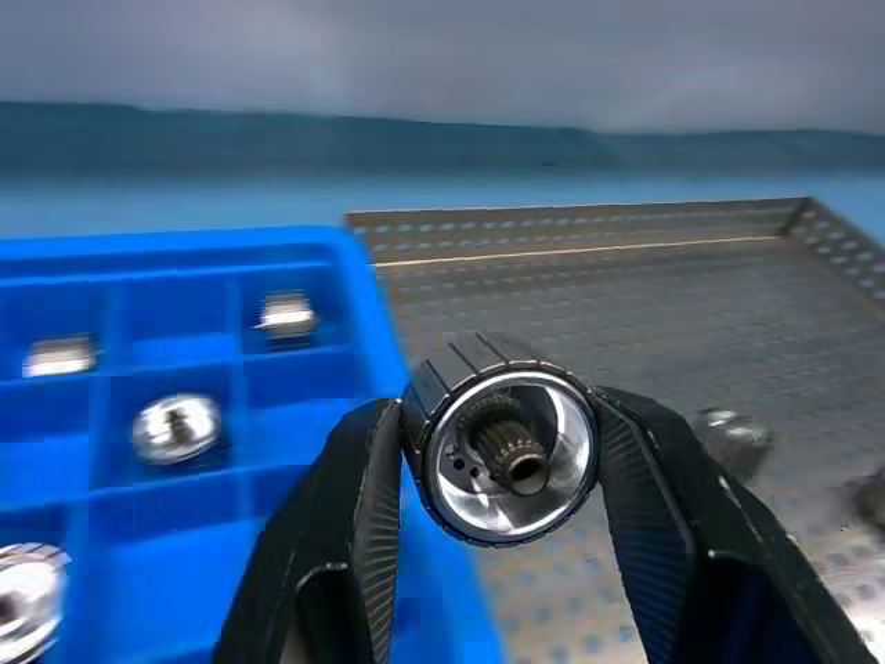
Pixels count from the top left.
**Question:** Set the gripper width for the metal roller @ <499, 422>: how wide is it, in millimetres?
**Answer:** Somewhere near 35 mm.

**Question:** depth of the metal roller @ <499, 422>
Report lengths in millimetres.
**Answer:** Approximately 98 mm.

